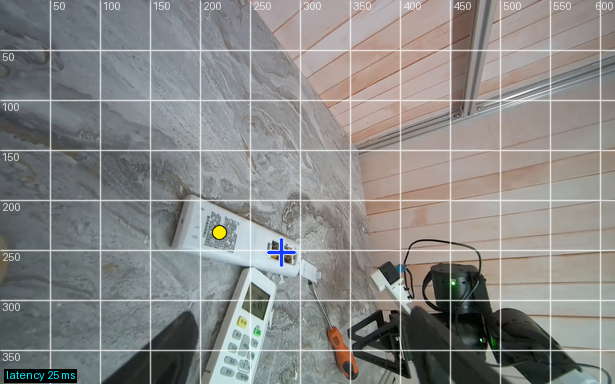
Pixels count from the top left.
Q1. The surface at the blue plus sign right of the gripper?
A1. No

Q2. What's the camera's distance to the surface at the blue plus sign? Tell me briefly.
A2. It's about 11.6 inches away.

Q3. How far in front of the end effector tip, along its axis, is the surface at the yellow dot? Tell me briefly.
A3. That'd be 4.7 inches.

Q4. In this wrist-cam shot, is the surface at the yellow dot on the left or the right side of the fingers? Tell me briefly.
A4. Left.

